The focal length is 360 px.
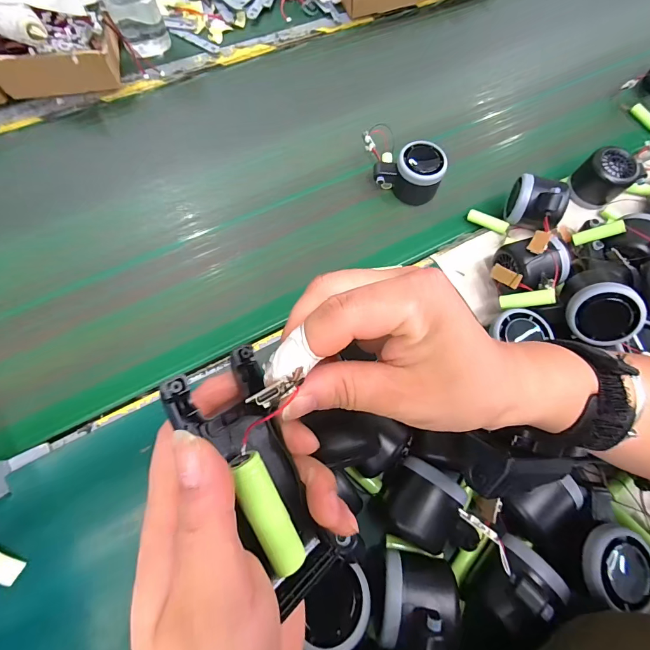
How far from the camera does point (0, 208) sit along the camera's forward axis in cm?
43.8

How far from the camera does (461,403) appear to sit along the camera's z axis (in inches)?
5.67

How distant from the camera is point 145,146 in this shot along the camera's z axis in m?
0.48

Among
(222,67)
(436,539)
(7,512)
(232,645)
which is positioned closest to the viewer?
(232,645)

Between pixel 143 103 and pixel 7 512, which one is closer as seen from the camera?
pixel 7 512

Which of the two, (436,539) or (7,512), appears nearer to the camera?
(436,539)

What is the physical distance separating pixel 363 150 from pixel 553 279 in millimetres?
284

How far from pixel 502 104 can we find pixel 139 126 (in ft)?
1.74

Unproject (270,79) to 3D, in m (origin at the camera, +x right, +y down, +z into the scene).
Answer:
(-0.076, -0.354, 0.499)

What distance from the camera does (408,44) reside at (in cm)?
56.2

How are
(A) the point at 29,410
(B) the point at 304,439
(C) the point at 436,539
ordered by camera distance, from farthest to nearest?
(A) the point at 29,410 > (C) the point at 436,539 > (B) the point at 304,439

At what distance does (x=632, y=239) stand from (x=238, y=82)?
0.54m

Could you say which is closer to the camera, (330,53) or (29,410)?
(29,410)

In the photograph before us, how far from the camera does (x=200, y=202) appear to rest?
448 mm

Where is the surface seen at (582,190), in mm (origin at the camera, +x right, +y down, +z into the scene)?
(323, -169, 418)

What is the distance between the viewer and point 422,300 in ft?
0.43

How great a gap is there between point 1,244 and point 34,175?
9.3 centimetres

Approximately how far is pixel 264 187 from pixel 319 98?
0.566 feet

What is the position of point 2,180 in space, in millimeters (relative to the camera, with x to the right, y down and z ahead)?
(-384, -177, 449)

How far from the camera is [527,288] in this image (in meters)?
0.35

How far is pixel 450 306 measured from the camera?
0.13 m

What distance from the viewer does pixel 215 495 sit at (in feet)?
0.41

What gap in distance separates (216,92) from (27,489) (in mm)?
505
